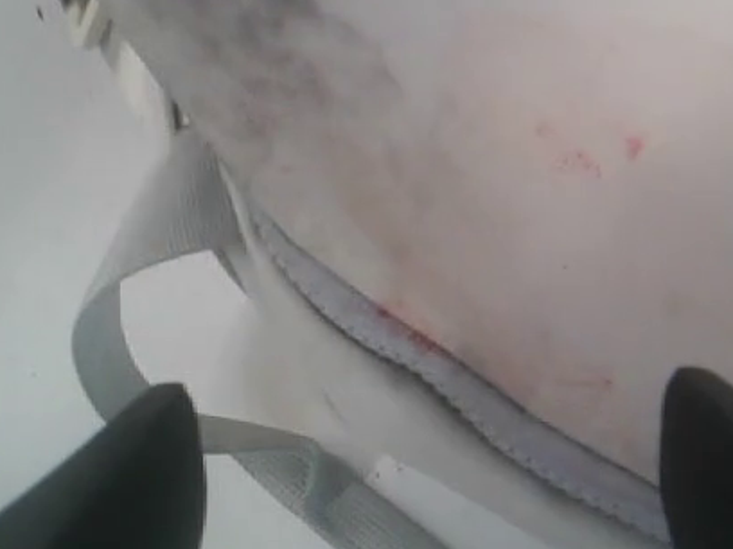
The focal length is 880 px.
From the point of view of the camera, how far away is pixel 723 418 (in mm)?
99

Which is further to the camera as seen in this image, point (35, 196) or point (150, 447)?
point (35, 196)

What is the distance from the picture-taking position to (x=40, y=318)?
0.918 feet

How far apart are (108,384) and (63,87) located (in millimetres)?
91

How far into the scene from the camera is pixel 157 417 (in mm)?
108

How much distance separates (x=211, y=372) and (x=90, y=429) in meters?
0.04

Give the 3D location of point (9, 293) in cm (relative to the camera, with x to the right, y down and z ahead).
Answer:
(-11.0, 0.6, 28.2)

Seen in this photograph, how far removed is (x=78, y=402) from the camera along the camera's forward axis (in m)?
0.28

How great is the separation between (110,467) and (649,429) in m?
0.15

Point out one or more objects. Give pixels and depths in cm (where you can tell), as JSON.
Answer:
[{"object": "long zipper", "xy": [426, 359]}, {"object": "strap", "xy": [103, 347], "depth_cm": 27.0}, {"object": "stained fabric", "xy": [552, 74]}]

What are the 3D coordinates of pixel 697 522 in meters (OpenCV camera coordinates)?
(0.040, 0.030, 0.107)

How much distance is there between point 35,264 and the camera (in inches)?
10.97

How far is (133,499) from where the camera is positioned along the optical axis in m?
0.10

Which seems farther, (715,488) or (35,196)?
(35,196)

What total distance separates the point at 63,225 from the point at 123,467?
7.59 inches

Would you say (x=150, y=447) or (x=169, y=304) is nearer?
(x=150, y=447)

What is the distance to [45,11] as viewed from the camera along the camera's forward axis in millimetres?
271

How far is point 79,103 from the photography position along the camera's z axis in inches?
10.65
